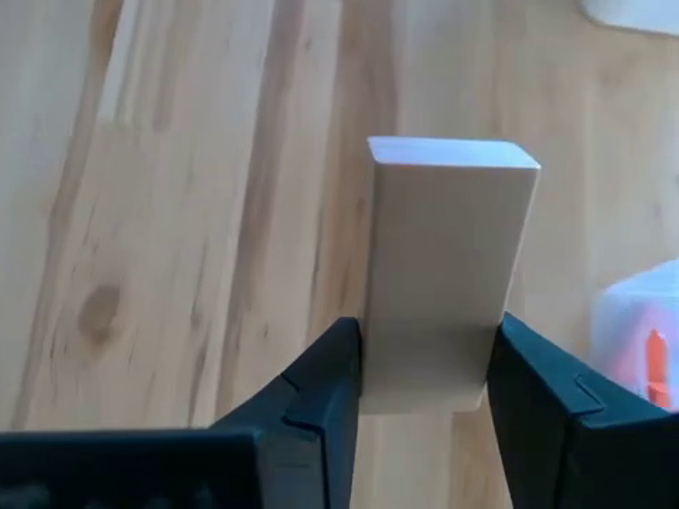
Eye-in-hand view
distance from camera to the pale wood block at (444, 269) - 9.8 cm.
distance from camera to the point at (60, 444) - 3.7 cm.
distance from camera to the point at (550, 214) - 30.4 cm.
distance from camera to the point at (116, 417) - 24.6 cm.
distance from camera to the point at (603, 378) - 7.0 cm.
distance from camera to the point at (657, 180) - 32.2 cm.
Distance (the pale wood block at (444, 269), the point at (550, 214)) - 24.1 cm.
deeper of the point at (57, 217) and the point at (481, 72) - The point at (481, 72).
